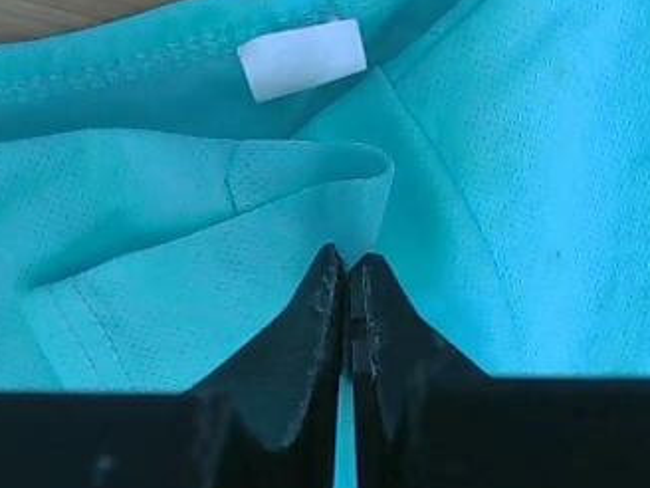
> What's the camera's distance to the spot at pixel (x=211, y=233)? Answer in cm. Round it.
Along the camera's viewing axis, the spot at pixel (x=211, y=233) is 17 centimetres out.
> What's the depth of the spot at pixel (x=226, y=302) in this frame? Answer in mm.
From where the picture was taken, the spot at pixel (x=226, y=302) is about 176 millimetres away.
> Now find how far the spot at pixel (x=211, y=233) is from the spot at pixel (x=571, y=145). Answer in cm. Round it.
A string stretched from the spot at pixel (x=571, y=145) to the spot at pixel (x=211, y=233) would measure 8 centimetres.
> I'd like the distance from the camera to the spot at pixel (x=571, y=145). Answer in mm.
The estimated depth of the spot at pixel (x=571, y=145) from the camera is 177 millimetres.
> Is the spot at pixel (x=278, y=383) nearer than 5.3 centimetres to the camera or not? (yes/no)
no
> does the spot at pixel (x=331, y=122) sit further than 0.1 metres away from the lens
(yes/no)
yes
